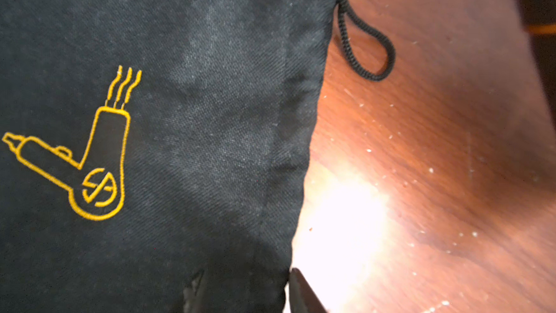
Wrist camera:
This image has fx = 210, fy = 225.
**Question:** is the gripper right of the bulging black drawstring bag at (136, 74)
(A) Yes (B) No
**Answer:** A

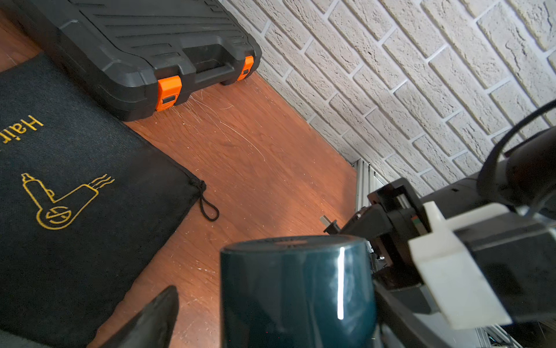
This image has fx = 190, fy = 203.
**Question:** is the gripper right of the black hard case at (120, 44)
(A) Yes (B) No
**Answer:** A

